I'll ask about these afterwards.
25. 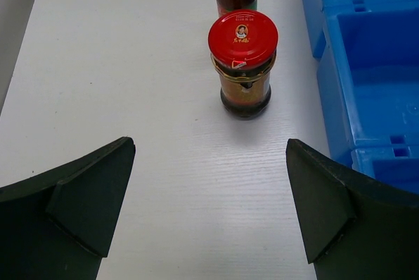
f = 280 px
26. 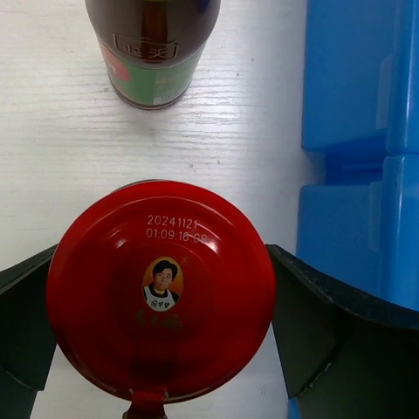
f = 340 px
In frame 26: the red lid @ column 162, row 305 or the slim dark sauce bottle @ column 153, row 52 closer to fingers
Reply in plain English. The answer is the red lid.
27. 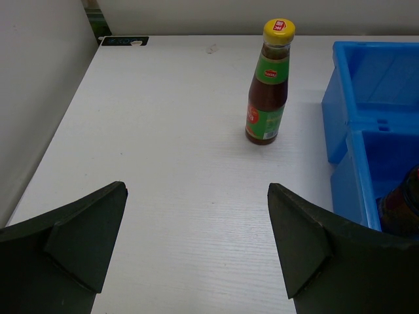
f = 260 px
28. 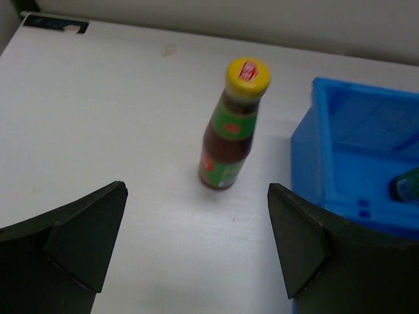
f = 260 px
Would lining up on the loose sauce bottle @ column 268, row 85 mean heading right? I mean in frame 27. Yes
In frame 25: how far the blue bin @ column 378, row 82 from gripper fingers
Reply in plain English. The gap is 31.3 cm.
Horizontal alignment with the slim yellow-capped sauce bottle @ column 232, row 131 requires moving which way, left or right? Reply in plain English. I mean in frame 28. Right, I think.
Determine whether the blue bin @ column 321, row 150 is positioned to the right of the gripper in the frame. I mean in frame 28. Yes
